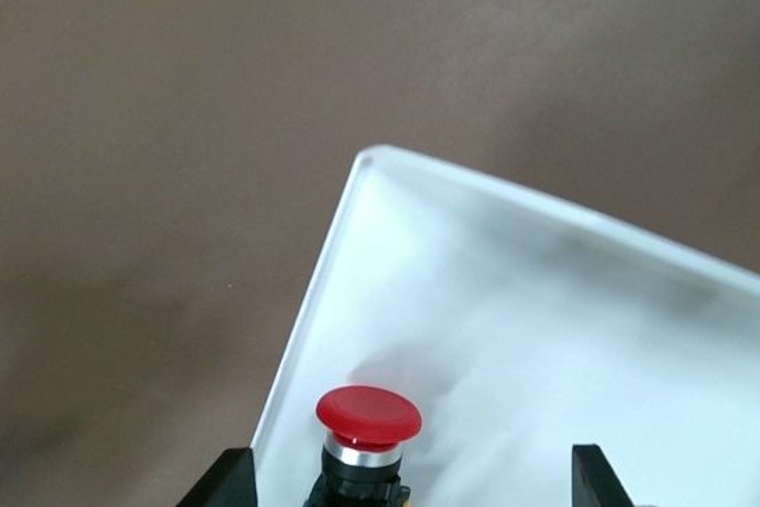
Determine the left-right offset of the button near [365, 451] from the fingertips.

Left: 18 mm.

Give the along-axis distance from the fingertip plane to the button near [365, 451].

21 mm.

